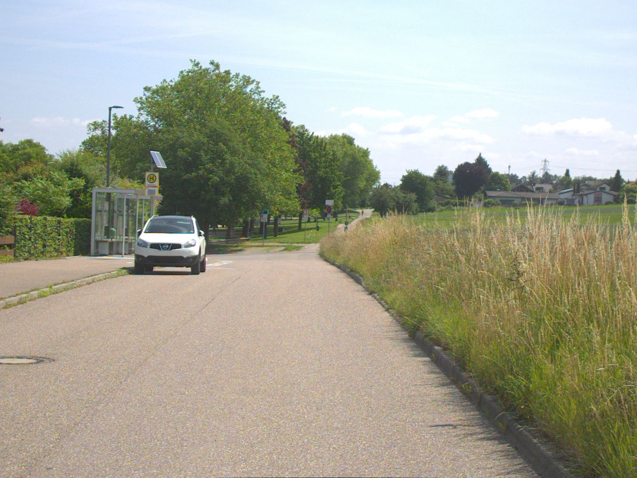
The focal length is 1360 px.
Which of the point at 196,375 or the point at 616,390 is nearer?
the point at 616,390

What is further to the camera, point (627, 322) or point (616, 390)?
point (627, 322)

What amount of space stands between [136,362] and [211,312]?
23.9 ft

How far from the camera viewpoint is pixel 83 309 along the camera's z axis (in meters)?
21.6

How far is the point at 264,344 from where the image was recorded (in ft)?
52.9

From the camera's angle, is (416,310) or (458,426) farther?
(416,310)

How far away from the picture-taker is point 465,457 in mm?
8758

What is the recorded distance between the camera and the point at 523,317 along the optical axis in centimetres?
1055

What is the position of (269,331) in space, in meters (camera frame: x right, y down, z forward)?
(-0.64, 1.22, 18.07)

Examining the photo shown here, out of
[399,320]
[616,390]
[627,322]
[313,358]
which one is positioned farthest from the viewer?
[399,320]

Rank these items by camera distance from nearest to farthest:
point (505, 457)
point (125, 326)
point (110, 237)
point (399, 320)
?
1. point (505, 457)
2. point (125, 326)
3. point (399, 320)
4. point (110, 237)

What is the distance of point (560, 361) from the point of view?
30.5 feet

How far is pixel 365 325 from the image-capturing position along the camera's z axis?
1919 centimetres

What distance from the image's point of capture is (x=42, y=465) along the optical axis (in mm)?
8390

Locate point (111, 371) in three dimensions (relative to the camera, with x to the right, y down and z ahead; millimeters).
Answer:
(-1996, 1270, 13177)

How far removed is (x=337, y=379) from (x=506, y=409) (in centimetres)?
293

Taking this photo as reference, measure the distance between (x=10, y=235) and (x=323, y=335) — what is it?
23021mm

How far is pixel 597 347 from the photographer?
8.04m

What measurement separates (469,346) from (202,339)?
208 inches

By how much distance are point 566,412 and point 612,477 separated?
1.15 meters

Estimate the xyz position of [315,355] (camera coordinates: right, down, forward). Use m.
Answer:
(-0.03, 1.26, 14.85)

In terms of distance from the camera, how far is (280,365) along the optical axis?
1386cm

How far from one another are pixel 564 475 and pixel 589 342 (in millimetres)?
1375
